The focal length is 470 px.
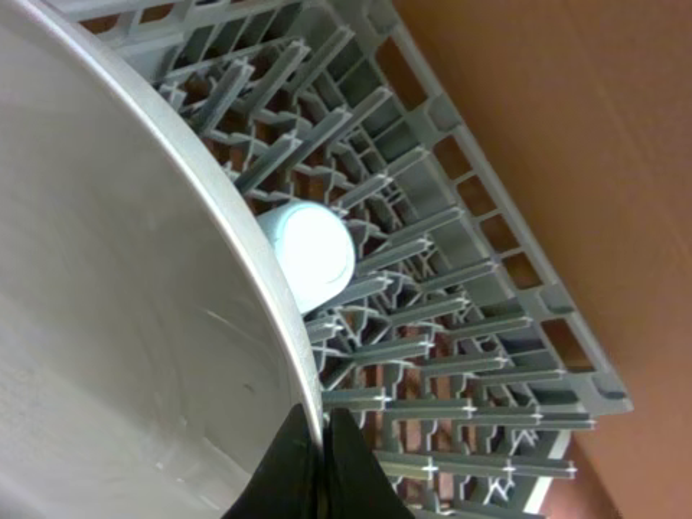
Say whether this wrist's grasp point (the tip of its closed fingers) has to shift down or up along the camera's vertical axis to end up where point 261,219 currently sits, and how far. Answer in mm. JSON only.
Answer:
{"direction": "up", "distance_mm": 57}

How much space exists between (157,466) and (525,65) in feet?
1.209

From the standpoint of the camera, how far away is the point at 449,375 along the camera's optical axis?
43.6 cm

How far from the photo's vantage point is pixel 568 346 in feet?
1.467

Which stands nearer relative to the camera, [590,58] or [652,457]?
[590,58]

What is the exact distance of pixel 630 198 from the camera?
0.375 metres

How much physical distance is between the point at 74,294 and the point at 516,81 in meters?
0.362

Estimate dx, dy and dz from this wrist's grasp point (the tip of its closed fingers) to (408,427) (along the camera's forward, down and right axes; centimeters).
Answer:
(31.1, 11.0, 5.9)

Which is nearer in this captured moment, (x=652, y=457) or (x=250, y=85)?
(x=250, y=85)

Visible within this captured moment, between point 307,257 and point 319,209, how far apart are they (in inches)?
1.21

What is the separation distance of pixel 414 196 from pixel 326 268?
0.213 m

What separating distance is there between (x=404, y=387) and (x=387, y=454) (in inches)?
3.64

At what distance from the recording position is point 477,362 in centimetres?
36.6

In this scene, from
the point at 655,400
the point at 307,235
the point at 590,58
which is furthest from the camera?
the point at 655,400

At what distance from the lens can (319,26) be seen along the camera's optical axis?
0.395 metres

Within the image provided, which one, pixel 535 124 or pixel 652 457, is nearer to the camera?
pixel 535 124

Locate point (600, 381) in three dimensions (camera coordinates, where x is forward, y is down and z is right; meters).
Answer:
(0.444, 0.113, 0.234)

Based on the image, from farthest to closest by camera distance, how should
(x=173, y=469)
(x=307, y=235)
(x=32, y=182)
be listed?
(x=307, y=235) → (x=173, y=469) → (x=32, y=182)

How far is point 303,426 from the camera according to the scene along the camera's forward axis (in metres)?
0.081

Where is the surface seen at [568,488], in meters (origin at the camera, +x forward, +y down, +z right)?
(0.516, 0.247, 0.240)

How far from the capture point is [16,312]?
126mm

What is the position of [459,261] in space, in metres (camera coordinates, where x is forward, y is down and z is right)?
(0.457, 0.002, 0.108)

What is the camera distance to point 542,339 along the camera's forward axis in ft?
1.491

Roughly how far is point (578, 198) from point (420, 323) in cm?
16.7

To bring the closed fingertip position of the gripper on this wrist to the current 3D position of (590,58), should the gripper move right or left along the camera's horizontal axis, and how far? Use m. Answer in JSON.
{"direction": "right", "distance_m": 0.180}

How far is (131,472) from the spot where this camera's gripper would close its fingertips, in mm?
80

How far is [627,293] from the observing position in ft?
1.355
